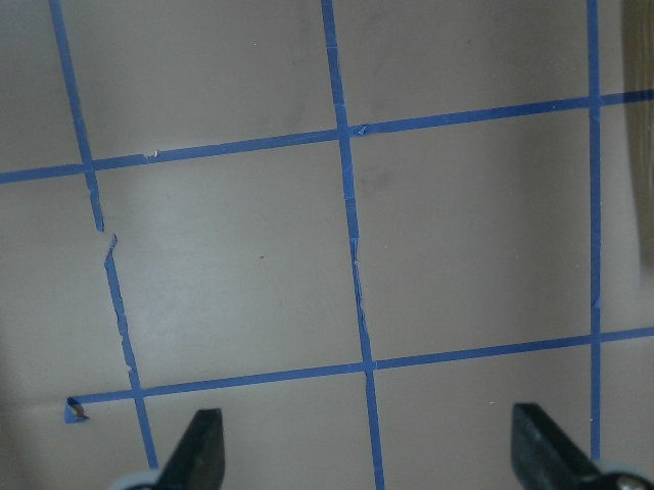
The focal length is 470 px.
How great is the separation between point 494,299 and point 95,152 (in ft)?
1.371

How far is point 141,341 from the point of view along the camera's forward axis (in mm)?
488

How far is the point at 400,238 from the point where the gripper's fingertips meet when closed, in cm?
32.0

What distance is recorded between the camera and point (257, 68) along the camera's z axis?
0.434 metres

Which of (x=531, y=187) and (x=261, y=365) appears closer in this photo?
(x=531, y=187)

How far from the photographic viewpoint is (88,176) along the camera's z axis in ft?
1.485

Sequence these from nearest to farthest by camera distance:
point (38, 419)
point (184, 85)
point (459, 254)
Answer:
point (184, 85) < point (459, 254) < point (38, 419)

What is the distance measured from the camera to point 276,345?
1.610ft

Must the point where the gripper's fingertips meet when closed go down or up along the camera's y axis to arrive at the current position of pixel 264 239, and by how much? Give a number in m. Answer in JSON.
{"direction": "up", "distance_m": 0.063}

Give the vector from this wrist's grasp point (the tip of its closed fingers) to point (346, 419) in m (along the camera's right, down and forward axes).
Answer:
(0.004, 0.131, 0.350)

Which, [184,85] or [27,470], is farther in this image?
[27,470]

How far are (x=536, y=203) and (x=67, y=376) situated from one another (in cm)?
51.2

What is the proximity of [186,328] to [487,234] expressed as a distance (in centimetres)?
32.0

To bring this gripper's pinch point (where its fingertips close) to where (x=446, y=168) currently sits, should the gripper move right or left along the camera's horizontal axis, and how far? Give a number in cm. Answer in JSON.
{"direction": "right", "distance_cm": 9.8}

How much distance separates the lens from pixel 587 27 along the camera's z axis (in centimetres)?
43.0

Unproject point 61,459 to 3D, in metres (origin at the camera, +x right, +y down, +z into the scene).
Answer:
(-0.299, 0.240, 0.516)

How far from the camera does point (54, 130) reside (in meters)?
0.444

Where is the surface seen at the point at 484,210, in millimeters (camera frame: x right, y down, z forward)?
(149, -31, 464)

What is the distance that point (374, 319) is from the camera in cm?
48.6

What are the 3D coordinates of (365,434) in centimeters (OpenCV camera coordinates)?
(3.5, 21.0, 51.4)

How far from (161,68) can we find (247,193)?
137 mm

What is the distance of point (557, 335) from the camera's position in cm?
49.3

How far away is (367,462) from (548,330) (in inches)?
9.54

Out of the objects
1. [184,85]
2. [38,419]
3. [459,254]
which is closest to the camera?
[184,85]

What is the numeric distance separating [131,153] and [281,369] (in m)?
0.262

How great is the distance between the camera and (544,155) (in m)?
0.453
